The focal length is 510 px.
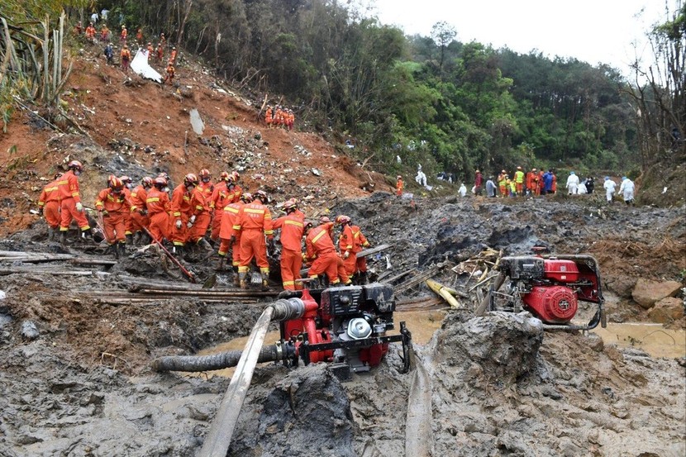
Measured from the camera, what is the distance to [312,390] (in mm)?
3395

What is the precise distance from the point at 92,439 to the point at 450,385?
9.85 ft

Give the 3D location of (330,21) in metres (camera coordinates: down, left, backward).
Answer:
(-13.09, 0.81, -31.97)

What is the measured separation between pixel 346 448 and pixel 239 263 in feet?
19.7

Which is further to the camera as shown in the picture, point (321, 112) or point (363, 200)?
point (321, 112)

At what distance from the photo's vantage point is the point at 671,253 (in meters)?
10.7

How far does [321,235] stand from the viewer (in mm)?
8984

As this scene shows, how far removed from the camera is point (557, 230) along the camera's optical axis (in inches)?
524

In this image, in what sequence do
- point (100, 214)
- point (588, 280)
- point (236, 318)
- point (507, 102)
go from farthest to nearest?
point (507, 102) > point (100, 214) > point (236, 318) > point (588, 280)

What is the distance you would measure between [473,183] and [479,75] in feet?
39.0

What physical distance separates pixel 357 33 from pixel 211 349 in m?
29.3

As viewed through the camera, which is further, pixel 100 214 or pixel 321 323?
pixel 100 214

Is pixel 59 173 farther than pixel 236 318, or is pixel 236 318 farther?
pixel 59 173

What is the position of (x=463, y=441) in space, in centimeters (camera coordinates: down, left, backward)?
(159, -90, -379)

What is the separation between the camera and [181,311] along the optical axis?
23.2 ft

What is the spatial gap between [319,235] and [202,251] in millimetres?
3039

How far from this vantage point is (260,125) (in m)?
24.6

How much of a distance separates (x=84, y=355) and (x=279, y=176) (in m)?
16.2

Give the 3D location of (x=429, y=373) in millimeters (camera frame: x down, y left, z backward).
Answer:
(1404, -839, -4918)

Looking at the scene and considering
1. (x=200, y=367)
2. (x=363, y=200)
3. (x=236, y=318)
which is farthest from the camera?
(x=363, y=200)

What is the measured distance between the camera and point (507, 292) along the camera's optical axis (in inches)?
264

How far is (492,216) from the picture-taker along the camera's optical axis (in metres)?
13.9

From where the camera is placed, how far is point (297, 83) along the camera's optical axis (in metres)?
30.5
